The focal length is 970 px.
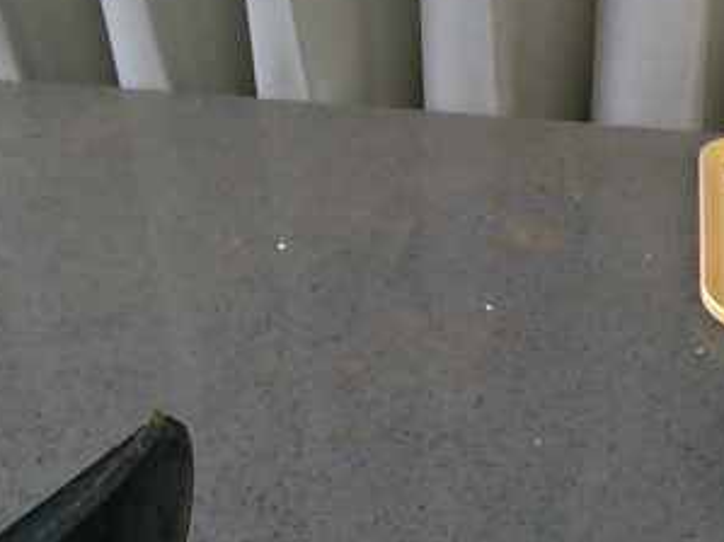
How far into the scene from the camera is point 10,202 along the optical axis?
0.671 meters

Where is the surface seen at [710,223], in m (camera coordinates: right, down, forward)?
(0.215, -0.029, 0.577)

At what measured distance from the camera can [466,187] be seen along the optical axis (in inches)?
25.62

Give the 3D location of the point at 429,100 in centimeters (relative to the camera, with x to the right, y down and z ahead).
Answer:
(5.4, -13.4, 75.4)

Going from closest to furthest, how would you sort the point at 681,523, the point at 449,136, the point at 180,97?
the point at 681,523, the point at 449,136, the point at 180,97

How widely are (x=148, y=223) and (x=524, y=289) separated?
0.247 m

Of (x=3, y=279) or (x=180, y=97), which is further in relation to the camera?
(x=180, y=97)

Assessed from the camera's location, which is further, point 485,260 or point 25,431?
point 485,260

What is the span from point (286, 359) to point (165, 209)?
0.189m

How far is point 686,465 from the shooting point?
1.368 feet

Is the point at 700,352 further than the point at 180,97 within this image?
No

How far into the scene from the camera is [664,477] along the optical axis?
412 millimetres

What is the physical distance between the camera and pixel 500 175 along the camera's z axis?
2.171 ft

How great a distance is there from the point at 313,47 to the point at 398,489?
0.414 meters

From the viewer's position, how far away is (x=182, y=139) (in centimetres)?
74.3

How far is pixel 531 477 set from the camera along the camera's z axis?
1.375 ft

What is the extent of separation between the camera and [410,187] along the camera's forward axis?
0.655 metres

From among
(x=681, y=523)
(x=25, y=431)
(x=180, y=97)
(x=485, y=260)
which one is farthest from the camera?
(x=180, y=97)

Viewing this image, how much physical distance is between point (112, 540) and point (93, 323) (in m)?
0.477

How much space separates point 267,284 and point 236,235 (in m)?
0.061

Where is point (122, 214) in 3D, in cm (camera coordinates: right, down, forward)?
(-15.3, -3.7, 64.9)

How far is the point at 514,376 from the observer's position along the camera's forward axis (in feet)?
1.572

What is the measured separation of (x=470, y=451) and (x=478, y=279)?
5.56 inches
